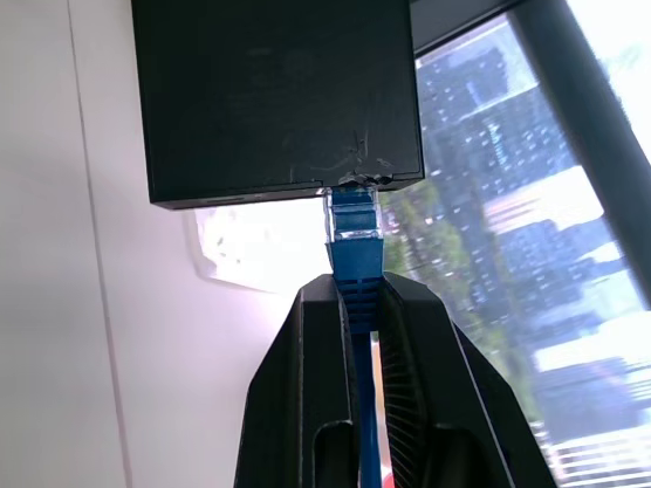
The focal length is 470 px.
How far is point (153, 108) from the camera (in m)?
0.091
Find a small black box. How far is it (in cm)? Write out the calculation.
Position in the image: (278, 88)
Edge pixels: (141, 98), (415, 74)
Size in the image = √((415 - 141)² + (98 - 74)²) = 275 px
Actual size ≈ 5.3 cm
Distance from the camera = focal length × actual size / size in the image = 470 × 5.3 / 275 = 9.1 cm
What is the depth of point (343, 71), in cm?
8.9
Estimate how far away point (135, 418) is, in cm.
25.3
